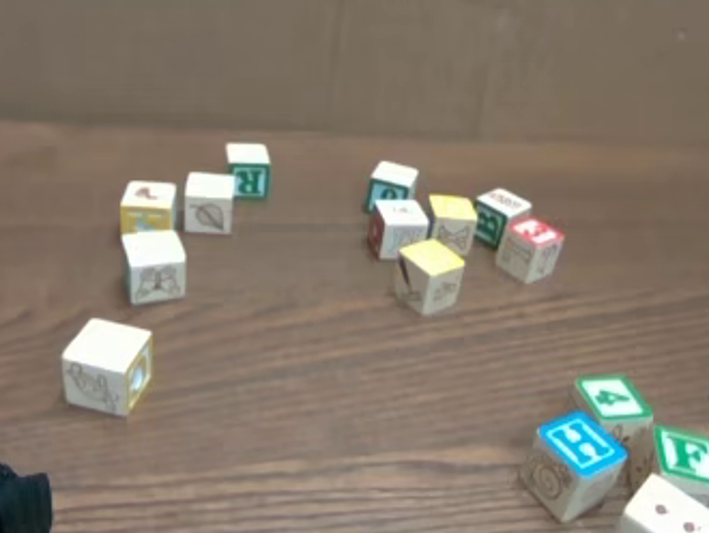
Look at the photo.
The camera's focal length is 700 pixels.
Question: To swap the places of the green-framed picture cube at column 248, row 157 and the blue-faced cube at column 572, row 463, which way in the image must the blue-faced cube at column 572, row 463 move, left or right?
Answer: left

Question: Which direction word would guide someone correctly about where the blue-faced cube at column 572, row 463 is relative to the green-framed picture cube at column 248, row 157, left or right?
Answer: right

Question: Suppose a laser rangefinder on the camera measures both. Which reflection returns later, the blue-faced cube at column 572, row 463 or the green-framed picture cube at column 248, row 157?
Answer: the green-framed picture cube

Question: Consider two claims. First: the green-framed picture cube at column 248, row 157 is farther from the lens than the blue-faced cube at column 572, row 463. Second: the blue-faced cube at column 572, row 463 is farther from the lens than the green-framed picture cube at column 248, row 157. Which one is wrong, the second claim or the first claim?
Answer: the second claim

